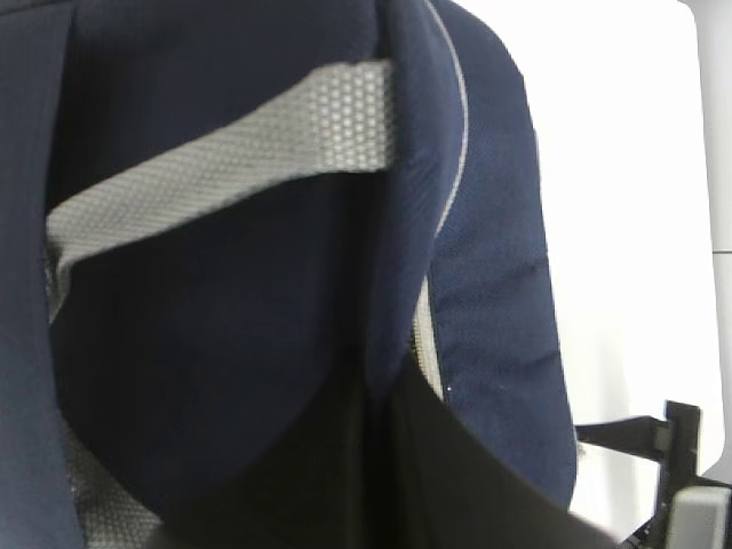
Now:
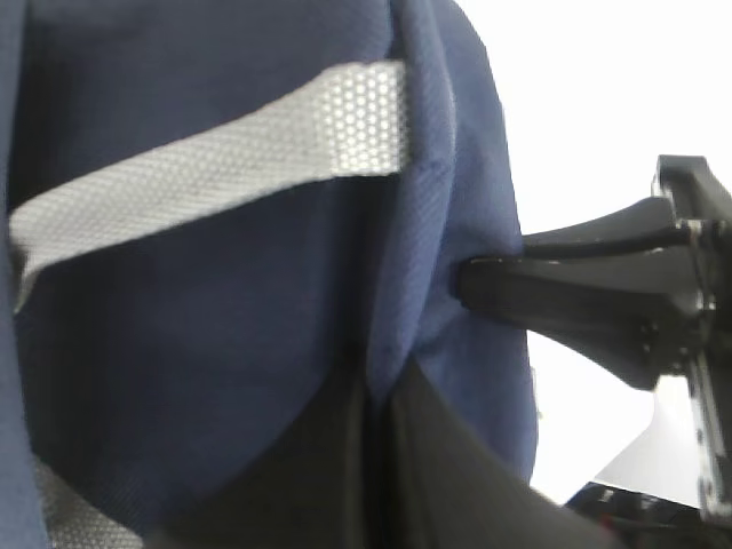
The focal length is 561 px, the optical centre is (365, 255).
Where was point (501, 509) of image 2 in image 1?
on the gripper
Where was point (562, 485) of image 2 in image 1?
[627, 515]
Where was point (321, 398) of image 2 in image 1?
on the gripper
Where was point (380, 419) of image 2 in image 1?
on the gripper
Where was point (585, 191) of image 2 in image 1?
[661, 212]
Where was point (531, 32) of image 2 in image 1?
[610, 50]
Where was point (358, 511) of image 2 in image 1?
on the gripper
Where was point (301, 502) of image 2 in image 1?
on the gripper
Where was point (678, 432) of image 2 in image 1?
out of view
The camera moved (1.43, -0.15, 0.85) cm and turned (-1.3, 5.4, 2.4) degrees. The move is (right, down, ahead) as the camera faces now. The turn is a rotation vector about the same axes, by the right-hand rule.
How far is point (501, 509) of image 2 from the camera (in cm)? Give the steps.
In image 1: it moves with the camera, so can't triangulate
Depth by eye ~ 6.3 cm
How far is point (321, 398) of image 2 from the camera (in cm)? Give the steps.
In image 1: it moves with the camera, so can't triangulate
Depth by eye ~ 9.2 cm
